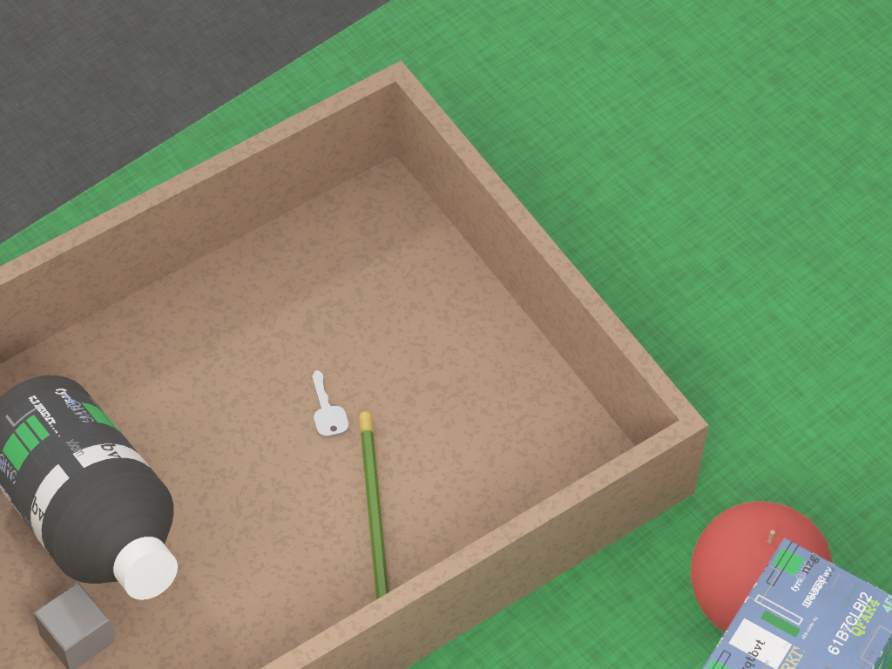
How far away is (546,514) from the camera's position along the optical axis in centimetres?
130.0

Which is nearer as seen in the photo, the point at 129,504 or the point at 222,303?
the point at 129,504

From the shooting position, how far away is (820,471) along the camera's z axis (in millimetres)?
1402

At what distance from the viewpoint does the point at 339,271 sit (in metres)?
1.468

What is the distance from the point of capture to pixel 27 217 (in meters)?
2.256

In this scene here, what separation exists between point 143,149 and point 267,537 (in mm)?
988

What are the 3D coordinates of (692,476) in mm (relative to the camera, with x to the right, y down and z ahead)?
(137, 79, 1373)

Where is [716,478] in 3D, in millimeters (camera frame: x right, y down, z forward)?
(153, 81, 1399)

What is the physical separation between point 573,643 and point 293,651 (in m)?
0.171

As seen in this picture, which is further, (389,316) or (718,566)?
(389,316)

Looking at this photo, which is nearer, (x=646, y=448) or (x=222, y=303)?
(x=646, y=448)

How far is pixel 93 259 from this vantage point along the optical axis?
55.41 inches

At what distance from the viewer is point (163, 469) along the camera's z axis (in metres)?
1.394

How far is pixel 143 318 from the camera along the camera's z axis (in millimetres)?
1448

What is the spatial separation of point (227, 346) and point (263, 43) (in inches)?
38.41

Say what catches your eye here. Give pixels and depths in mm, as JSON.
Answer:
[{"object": "cube", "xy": [74, 626], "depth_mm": 1308}, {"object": "bottle", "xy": [84, 488], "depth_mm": 1275}]

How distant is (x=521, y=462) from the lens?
139.9cm

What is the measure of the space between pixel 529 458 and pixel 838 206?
26.2 centimetres
